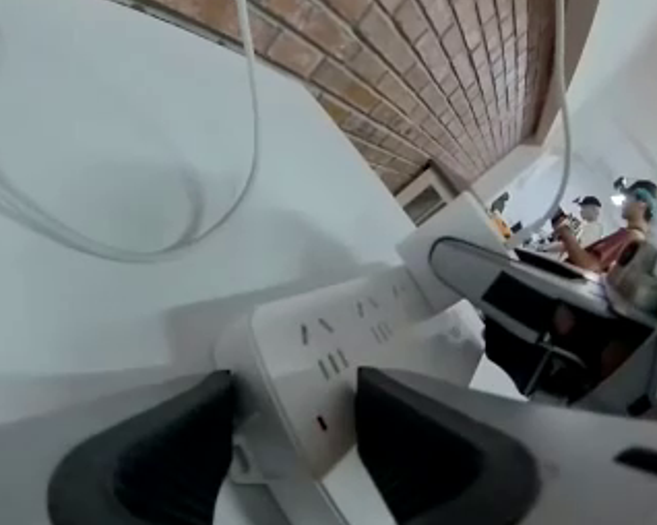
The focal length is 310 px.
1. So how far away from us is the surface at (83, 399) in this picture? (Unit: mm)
79 mm
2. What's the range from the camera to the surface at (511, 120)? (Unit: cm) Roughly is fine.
156 cm
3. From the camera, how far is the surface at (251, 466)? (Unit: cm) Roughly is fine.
10 cm
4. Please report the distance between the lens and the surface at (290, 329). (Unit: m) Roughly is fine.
0.11 m
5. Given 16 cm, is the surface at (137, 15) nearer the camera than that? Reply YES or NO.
NO
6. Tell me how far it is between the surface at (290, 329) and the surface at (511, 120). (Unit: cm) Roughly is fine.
197 cm
